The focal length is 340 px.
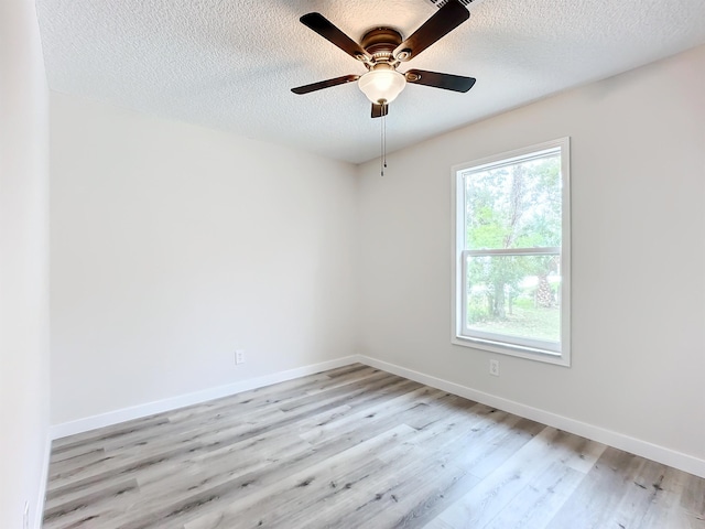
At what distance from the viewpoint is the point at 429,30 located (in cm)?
148

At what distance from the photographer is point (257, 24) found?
1741 mm

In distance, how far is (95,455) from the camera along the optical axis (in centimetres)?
220

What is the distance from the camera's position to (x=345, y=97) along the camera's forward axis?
251 cm

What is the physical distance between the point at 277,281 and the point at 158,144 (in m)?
1.62

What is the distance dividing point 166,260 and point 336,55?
2.10 metres

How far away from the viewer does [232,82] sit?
230cm

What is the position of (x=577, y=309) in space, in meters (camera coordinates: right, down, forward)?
(1.61, 0.32, 2.42)

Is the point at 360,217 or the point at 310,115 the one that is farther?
the point at 360,217

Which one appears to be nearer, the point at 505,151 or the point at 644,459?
the point at 644,459

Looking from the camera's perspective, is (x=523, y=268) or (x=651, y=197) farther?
(x=523, y=268)

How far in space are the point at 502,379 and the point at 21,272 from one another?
3.11 meters

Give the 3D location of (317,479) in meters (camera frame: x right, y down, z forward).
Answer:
(-0.20, 1.25, 1.96)

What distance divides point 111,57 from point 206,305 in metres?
1.94

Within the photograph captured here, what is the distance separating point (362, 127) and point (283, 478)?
2.78 metres

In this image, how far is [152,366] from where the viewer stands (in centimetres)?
281

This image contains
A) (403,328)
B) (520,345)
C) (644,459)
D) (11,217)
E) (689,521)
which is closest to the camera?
(11,217)

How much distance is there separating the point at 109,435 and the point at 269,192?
95.2 inches

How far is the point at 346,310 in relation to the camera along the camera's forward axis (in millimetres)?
4156

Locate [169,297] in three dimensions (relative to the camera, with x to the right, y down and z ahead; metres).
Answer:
(-1.57, 0.28, 2.89)

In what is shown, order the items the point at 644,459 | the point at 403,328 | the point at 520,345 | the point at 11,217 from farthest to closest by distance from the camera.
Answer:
1. the point at 403,328
2. the point at 520,345
3. the point at 644,459
4. the point at 11,217

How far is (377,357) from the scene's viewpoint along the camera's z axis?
403 cm

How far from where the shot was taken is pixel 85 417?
99.0 inches
